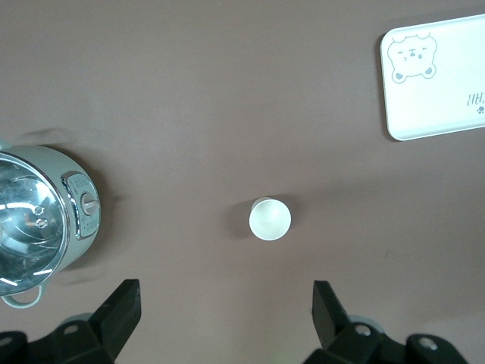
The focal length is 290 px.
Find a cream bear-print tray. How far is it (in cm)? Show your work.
Location: (455, 125)
Endpoints: (431, 23), (441, 134)
Apparent size = √((441 − 431)² + (134 − 23)²) = 111 px
Actual size ≈ 22.3 cm
Distance from the camera = focal length × actual size ÷ apparent size = 290 × 22.3 ÷ 111 = 58.3 cm
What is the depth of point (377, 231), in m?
0.642
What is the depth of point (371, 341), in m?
0.098
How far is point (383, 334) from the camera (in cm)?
10.5
